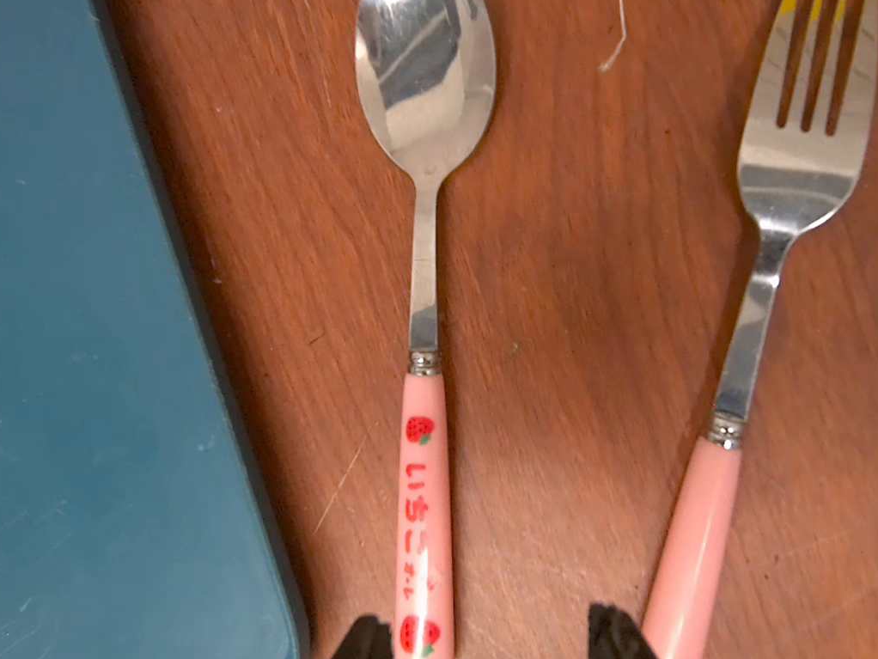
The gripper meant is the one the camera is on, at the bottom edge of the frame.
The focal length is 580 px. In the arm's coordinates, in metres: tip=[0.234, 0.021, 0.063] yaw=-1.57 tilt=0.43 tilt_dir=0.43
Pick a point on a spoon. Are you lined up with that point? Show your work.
Spoon: at (423, 45)
Going straight down, the gripper lands at: (540, 520)
Gap right in the image ~ -0.026 m
Gap up in the image ~ 0.106 m
Image right, in the arm's axes = (cos(yaw), sin(yaw)) = (cos(-1.57), sin(-1.57)) = (0.001, -1.000)
Image up, in the arm's axes = (-sin(yaw), cos(yaw)) = (1.000, 0.001)
Move = gap right * image right + gap up * image up = -0.026 * (0.001, -1.000) + 0.106 * (1.000, 0.001) = (0.106, 0.026) m
New position = tip + move = (0.234, 0.021) + (0.106, 0.026) = (0.340, 0.047) m
Length of the move = sqrt(0.106**2 + 0.026**2) = 0.109 m
Lined up (within 0.02 m)? 0.109 >= 0.02, so no
